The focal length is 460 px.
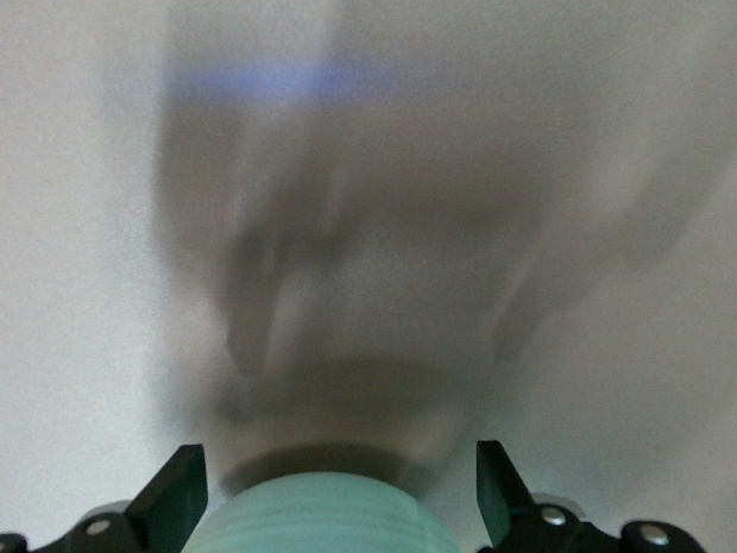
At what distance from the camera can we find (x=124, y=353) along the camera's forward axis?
0.161 m

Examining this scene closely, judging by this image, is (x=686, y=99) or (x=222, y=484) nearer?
(x=686, y=99)

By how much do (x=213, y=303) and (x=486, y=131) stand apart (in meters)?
0.099

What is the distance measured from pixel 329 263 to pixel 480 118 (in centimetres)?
6.0

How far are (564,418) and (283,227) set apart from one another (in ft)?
0.447

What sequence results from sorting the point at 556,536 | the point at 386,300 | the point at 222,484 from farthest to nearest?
the point at 222,484
the point at 386,300
the point at 556,536

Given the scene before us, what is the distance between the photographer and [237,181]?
0.419 feet

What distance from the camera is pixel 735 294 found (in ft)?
0.503

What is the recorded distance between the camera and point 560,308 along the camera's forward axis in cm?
15.5

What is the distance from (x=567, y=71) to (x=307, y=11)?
0.065 meters

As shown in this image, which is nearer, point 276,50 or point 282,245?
point 276,50

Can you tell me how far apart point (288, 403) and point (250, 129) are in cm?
10.4

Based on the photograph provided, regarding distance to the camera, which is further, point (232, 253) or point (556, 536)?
point (232, 253)

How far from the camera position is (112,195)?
129 mm

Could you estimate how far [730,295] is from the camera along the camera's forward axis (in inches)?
6.04

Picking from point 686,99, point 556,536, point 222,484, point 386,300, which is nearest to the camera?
point 556,536

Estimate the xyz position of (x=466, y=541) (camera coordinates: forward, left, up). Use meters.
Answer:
(0.234, -0.051, -0.137)

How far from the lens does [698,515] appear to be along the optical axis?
0.725ft

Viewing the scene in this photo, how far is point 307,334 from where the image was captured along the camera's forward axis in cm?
15.9

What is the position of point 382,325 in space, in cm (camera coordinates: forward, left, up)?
(15.7, -0.5, -1.7)

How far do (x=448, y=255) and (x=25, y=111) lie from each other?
119 mm

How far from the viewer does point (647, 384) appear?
0.176m

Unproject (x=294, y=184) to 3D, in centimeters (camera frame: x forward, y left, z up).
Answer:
(12.9, 2.1, 2.6)
